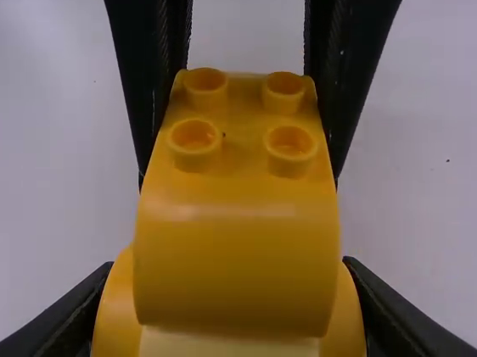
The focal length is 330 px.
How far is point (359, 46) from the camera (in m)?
0.059
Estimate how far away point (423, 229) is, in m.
0.117
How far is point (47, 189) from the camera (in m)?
0.125
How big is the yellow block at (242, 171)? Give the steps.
Physical size ≈ 5.7 cm
Edge pixels: (231, 329), (249, 75)
Size in the image = sqrt((249 - 231)^2 + (329 - 75)^2) = 255 px
